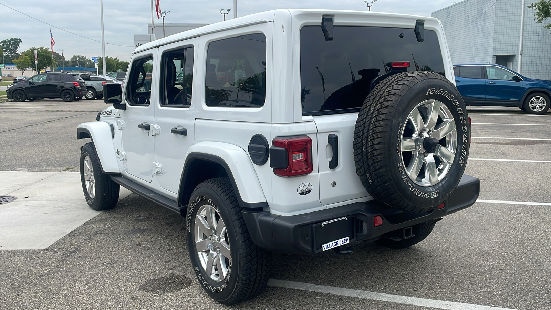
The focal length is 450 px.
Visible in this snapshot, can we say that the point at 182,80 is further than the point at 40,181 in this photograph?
No

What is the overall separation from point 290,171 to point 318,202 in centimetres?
32

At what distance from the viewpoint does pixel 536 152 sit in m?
8.63

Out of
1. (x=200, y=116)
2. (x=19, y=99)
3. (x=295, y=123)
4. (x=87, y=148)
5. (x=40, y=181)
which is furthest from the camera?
(x=19, y=99)

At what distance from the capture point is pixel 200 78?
11.2 feet

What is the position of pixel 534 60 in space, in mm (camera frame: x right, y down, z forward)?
(14490, -5286, 24953)

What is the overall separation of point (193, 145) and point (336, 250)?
4.33 ft

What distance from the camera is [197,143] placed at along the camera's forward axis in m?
3.27

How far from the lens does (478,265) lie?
12.2 feet

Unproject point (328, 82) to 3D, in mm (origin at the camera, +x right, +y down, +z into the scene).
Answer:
(345, -468, 2896)

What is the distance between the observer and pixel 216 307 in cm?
314

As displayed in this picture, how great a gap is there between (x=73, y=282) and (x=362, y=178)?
8.01ft

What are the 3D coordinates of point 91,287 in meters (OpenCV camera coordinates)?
(-1.43, 1.03, 3.47)

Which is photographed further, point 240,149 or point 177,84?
point 177,84

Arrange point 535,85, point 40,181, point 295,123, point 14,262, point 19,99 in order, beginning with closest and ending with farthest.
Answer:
point 295,123 < point 14,262 < point 40,181 < point 535,85 < point 19,99

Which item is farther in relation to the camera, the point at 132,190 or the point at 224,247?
the point at 132,190

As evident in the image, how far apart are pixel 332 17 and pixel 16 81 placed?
34.1m

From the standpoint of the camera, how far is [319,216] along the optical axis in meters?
2.74

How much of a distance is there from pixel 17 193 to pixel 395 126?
5897 mm

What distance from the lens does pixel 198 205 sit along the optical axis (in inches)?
128

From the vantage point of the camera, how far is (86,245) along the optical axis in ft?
14.4

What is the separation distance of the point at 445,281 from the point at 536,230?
5.52ft

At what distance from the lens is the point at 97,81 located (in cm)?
2764
